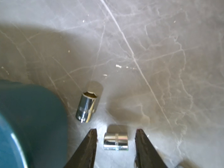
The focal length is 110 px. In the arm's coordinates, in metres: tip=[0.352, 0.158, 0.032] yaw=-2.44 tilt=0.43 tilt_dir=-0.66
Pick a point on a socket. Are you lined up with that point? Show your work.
Socket: pixel (116, 141)
Where the gripper would land: (115, 121)
Error right in the image ≈ 0.002 m
Error up in the image ≈ -0.018 m
Image right, in the arm's axes = (cos(yaw), sin(yaw)) = (cos(-2.44), sin(-2.44)) = (-0.764, -0.645)
Image up, in the arm's axes = (-sin(yaw), cos(yaw)) = (0.645, -0.764)
Move = error right · image right + error up · image up = 0.002 · (-0.764, -0.645) + (-0.018) · (0.645, -0.764) = (-0.013, 0.012) m
Target = tip + move = (0.352, 0.158) + (-0.013, 0.012) = (0.339, 0.170) m
Distance to move = √((-0.013)² + 0.012²) = 0.018 m
Lined up (within 0.02 m)? 0.018 < 0.02, so yes
